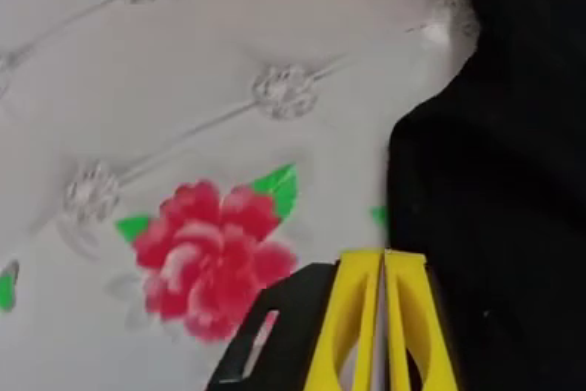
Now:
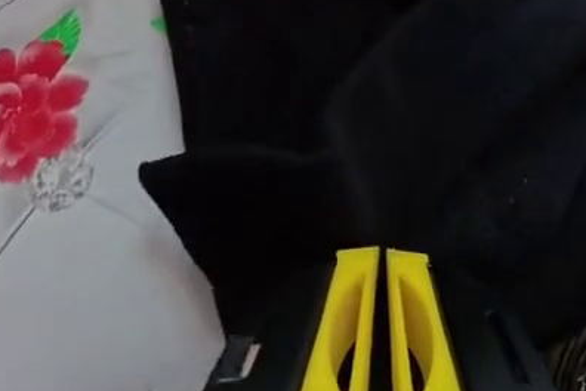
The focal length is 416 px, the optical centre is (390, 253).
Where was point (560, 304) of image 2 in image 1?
out of view
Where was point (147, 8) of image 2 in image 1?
[370, 189]
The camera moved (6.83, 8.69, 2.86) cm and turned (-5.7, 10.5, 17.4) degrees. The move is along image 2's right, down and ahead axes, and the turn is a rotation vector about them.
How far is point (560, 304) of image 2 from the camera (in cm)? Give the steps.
Match in image 1: out of view, so can't triangulate
Depth by eye ~ 24.9 cm
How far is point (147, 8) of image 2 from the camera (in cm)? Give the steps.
Match in image 1: (370, 189)
Lens distortion: too large to triangulate
Depth by eye ~ 17.6 cm
